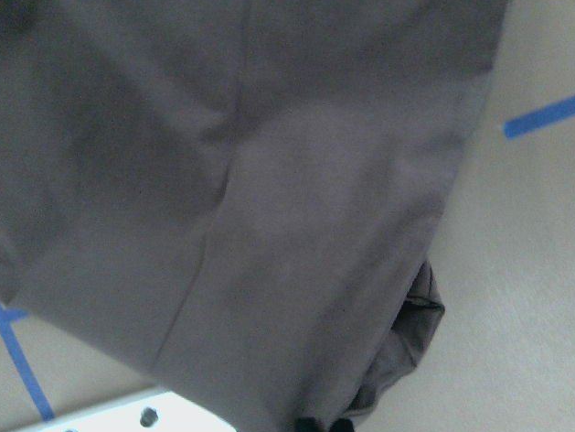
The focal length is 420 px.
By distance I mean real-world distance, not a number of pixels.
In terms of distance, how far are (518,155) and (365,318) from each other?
0.383ft

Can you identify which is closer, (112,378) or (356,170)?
(356,170)

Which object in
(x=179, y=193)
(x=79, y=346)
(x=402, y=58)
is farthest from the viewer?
(x=79, y=346)

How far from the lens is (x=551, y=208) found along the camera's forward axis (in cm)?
22.1

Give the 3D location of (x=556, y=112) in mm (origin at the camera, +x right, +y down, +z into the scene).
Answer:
(137, -53, 214)

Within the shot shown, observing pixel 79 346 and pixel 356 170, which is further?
pixel 79 346

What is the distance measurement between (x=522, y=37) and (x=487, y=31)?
19 mm

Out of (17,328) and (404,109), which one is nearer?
(404,109)

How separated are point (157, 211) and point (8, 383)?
0.546 feet

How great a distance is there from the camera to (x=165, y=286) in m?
0.230

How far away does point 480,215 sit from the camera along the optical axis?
22.6 centimetres

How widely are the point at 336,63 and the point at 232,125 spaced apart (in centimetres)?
6.2

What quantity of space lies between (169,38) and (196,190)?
81 millimetres

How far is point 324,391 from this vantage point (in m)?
0.194

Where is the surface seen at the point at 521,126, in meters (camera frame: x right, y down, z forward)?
(0.120, -0.046, 0.217)

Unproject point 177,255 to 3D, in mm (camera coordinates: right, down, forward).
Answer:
(-60, 22, 230)

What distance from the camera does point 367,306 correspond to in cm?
20.5

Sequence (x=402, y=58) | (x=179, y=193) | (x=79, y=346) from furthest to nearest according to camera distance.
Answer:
(x=79, y=346) > (x=179, y=193) > (x=402, y=58)

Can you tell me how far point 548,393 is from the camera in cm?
23.5

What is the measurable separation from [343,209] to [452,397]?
0.425 ft

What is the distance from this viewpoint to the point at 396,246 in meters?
0.208

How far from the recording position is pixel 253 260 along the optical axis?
0.222 m

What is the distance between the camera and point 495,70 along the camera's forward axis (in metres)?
0.213
